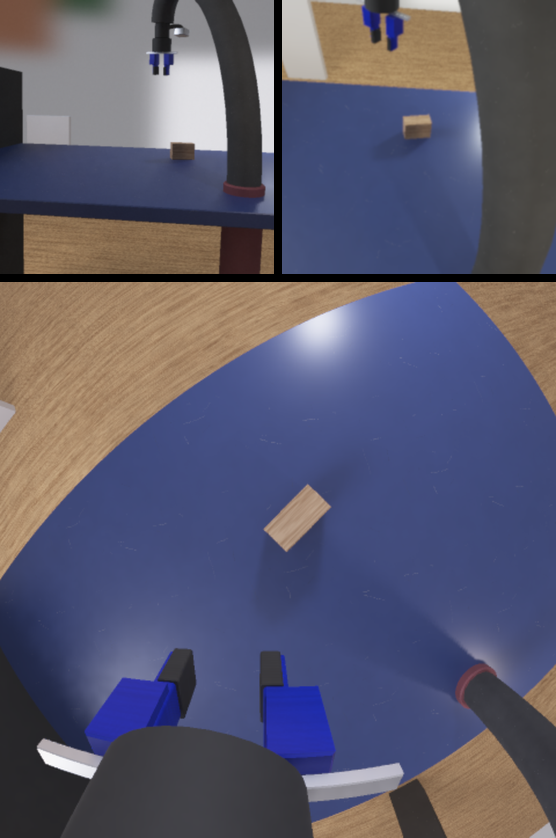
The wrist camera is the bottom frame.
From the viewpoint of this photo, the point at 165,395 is 112.7 cm away.
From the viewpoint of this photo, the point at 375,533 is 42.6 cm away.
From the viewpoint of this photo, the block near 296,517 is 36.9 cm away.
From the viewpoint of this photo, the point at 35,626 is 46.5 cm away.
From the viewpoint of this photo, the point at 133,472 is 42.7 cm away.
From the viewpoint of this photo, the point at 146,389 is 112.6 cm away.
